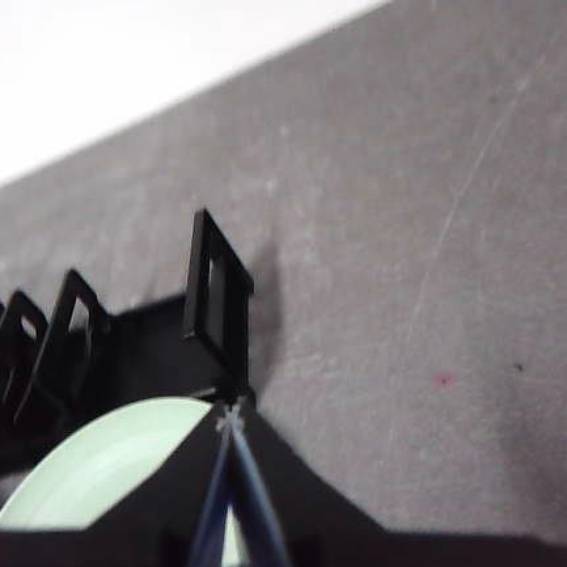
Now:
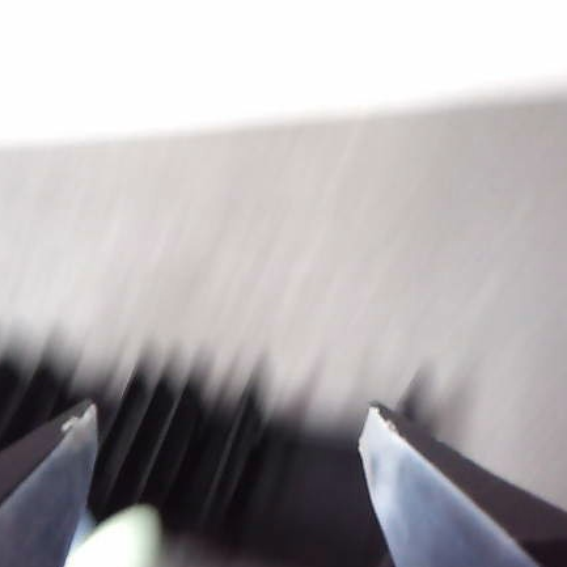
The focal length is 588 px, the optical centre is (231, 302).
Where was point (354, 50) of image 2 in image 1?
[136, 57]
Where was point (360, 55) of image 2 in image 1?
[143, 60]
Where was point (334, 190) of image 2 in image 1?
[147, 162]
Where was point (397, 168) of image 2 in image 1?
[194, 127]
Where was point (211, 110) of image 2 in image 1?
[37, 153]
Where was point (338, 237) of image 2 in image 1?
[156, 190]
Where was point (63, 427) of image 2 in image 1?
on the gripper
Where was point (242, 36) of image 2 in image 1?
[39, 73]
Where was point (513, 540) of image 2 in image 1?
on the gripper
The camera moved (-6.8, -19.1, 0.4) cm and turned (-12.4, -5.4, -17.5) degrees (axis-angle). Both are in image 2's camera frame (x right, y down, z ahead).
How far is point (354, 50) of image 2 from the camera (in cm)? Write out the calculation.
In image 1: (136, 57)
Lens distortion: small
With the camera's turn undone = (136, 57) rotated by (12.4, 5.4, 17.5) degrees = (291, -118)
Shift in y = -118 - 50 = -168 px
Pixels from centre = -118 - 302 = -420 px
Depth = (focal length * move down - pixels from centre * move ahead) / shift = (588 * (-19.1) - (-420) * 0.4) / (-168) = (-11230.8 - (-168)) / (-168) = -11062.8 / (-168) = 65.8 cm
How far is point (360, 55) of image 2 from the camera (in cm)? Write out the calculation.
In image 1: (143, 60)
Lens distortion: small
With the camera's turn undone = (143, 60) rotated by (12.4, 5.4, 17.5) degrees = (298, -112)
Shift in y = -112 - 55 = -167 px
Pixels from centre = -112 - 302 = -414 px
Depth = (focal length * move down - pixels from centre * move ahead) / shift = (588 * (-19.1) - (-414) * 0.4) / (-167) = (-11230.8 - (-165.6)) / (-167) = -11065.2 / (-167) = 66.3 cm
